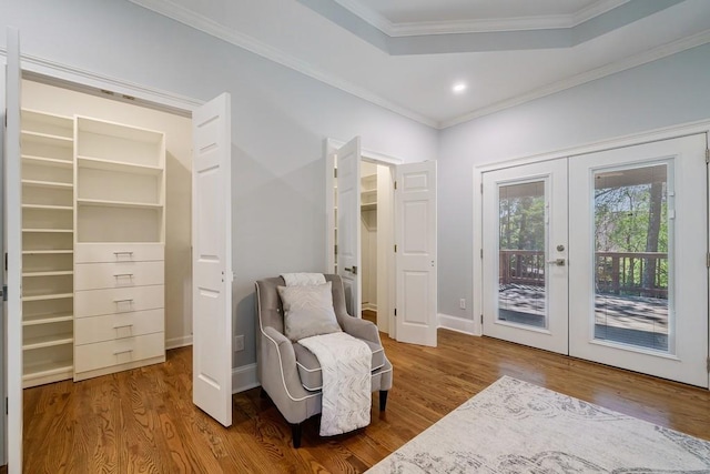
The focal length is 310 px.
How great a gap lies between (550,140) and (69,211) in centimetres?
486

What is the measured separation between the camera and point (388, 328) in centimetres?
392

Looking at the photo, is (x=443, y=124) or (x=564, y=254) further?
(x=443, y=124)

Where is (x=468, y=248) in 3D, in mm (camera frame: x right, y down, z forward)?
(1461, 143, 3975)

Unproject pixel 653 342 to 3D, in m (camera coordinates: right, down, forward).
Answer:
(2.64, 0.93, 2.74)

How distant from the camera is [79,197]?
2926 mm

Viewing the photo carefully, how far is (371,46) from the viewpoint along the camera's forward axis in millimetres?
2656

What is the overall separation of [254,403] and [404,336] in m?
1.89

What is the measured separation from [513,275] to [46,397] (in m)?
4.50

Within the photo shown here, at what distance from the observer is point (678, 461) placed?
5.49ft

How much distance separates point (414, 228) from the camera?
11.9 feet

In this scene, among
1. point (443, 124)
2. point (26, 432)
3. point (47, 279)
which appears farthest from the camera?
point (443, 124)

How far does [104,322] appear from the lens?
9.14 feet

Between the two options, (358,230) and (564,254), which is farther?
(564,254)

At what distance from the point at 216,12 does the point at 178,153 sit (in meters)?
1.76

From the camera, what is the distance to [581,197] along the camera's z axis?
312 cm

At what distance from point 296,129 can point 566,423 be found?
307 centimetres

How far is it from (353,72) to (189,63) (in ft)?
4.87

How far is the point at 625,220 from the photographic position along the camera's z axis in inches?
114

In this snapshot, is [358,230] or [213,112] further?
[358,230]

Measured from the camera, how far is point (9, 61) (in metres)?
1.33

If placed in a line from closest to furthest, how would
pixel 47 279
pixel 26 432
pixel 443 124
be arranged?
pixel 26 432 < pixel 47 279 < pixel 443 124

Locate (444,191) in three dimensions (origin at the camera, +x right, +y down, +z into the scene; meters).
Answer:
(1.23, -0.63, 4.27)
